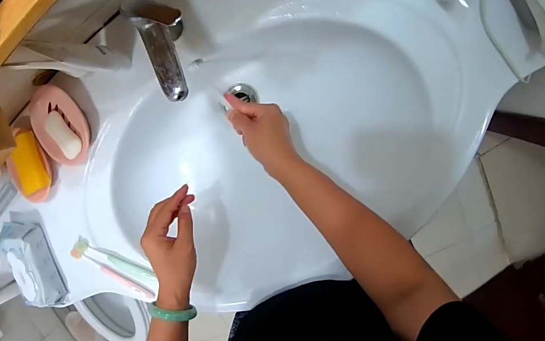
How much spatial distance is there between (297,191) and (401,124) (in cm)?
18.4

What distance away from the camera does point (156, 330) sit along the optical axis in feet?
1.31

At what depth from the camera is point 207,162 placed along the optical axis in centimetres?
64.8

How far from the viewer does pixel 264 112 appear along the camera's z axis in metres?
0.47

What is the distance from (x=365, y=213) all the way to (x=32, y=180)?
553 millimetres

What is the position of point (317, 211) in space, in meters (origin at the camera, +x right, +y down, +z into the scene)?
(0.053, 0.047, 0.414)

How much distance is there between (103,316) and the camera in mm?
1255

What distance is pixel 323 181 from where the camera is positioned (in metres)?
0.42

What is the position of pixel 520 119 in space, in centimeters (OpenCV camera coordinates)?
(57.7, -12.8, 66.3)

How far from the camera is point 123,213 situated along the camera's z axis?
1.926 feet

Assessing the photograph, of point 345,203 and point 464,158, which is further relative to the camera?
point 464,158

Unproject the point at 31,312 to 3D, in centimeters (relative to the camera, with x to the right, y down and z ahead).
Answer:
(-114.5, 67.7, 130.9)

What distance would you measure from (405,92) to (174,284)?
40.0cm

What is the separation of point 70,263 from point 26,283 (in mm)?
112

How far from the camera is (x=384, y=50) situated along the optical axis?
46.0 cm

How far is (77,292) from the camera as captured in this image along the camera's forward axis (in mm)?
626

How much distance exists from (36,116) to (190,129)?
0.28 metres

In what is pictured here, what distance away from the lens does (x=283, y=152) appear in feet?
1.45

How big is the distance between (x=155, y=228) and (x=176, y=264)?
0.05 metres

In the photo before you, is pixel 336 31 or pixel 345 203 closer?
pixel 345 203
